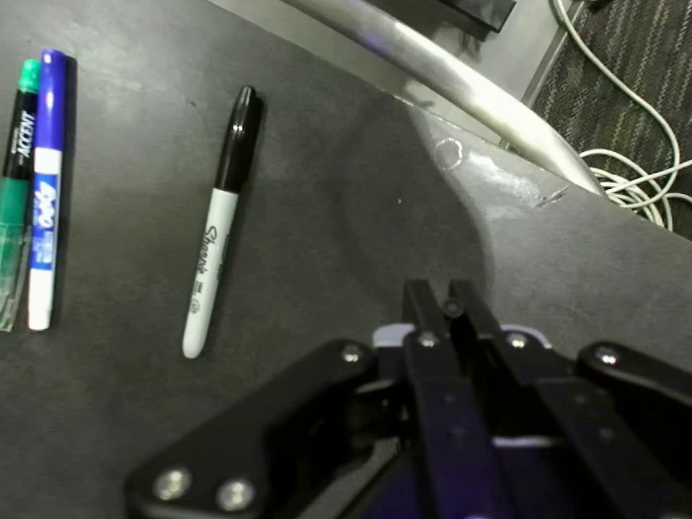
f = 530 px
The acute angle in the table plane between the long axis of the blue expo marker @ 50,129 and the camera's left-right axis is 83 degrees.
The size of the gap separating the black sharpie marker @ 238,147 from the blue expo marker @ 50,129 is 6.8 cm.
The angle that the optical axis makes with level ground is 82 degrees.
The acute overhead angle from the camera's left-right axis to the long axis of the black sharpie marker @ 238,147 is 75 degrees.
